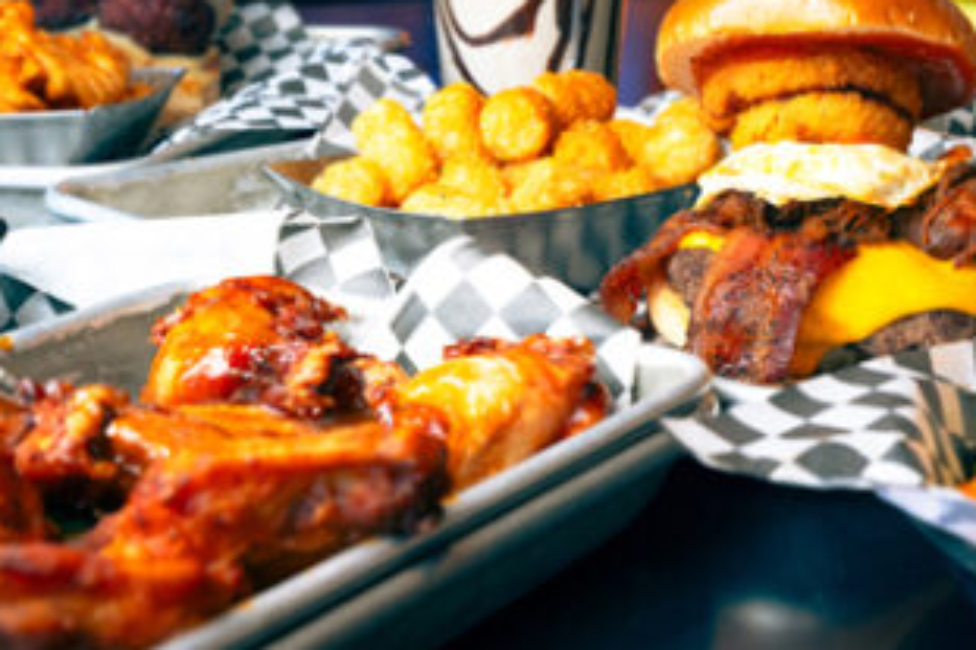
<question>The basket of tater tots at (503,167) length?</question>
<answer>14.1 cm</answer>
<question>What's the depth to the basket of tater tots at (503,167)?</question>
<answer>91.3 cm</answer>
